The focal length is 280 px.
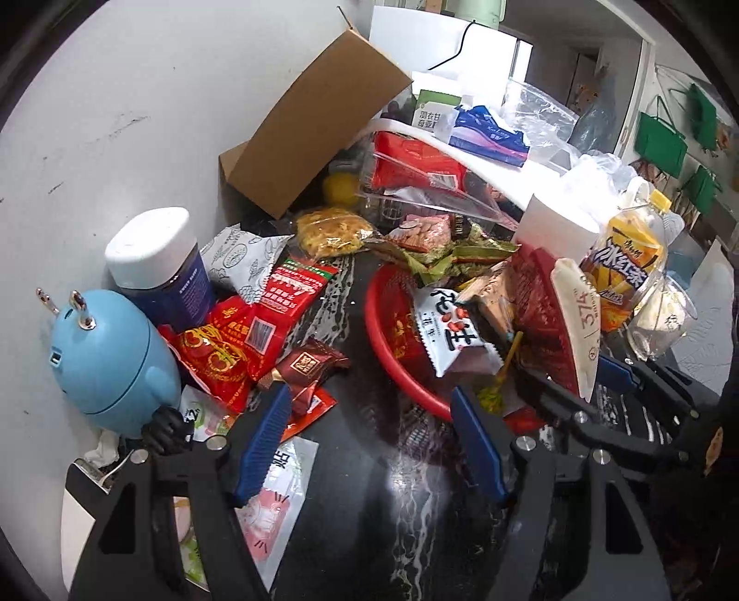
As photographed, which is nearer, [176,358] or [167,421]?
[167,421]

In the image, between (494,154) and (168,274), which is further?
(494,154)

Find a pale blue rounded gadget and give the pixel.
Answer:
(111, 361)

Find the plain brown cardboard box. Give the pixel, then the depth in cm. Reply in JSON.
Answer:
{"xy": [314, 120], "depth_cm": 23.7}

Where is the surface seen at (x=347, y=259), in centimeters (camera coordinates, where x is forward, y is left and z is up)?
(31.3, 2.4, 6.0)

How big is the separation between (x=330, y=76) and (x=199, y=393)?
0.990 feet

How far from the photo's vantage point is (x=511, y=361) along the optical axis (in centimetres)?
17.5

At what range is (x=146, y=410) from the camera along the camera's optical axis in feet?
0.40

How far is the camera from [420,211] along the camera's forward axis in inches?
13.49

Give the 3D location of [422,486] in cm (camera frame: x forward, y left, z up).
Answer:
(16.7, -3.7, -11.9)

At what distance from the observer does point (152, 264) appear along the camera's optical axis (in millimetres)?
147

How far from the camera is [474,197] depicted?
1.106ft

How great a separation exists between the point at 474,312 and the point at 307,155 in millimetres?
234

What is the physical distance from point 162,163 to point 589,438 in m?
0.35

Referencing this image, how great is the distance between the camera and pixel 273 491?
0.15 metres

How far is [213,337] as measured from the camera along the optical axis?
0.19m

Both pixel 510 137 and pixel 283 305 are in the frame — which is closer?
pixel 283 305

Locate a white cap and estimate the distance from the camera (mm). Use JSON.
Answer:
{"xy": [162, 259], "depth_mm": 152}

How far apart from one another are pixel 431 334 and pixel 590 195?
422 millimetres

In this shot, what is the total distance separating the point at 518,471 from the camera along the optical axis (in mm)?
62
